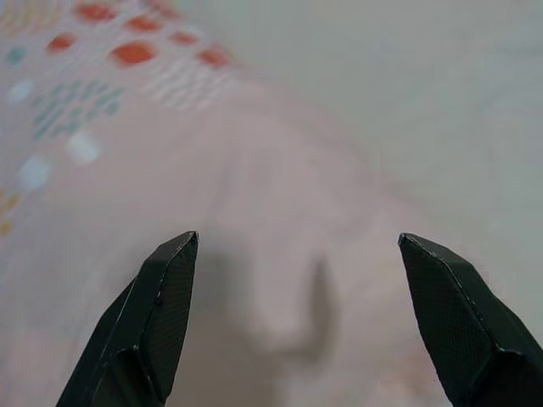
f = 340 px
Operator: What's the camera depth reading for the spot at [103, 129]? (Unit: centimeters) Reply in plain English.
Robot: Looks like 22.8 centimetres.
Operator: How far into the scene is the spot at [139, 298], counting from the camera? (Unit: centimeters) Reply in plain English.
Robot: Depth: 7.7 centimetres.
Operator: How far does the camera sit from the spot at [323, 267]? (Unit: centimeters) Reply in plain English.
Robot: The camera is 19.7 centimetres from the spot at [323, 267].
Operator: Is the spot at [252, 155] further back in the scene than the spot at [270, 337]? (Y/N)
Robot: Y
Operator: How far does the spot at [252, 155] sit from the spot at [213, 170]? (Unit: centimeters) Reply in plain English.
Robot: The distance is about 2.7 centimetres.
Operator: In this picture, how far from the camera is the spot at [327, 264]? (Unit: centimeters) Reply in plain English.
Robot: About 19.8 centimetres.
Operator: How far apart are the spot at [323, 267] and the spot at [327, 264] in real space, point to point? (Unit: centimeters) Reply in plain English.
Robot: 0.3 centimetres
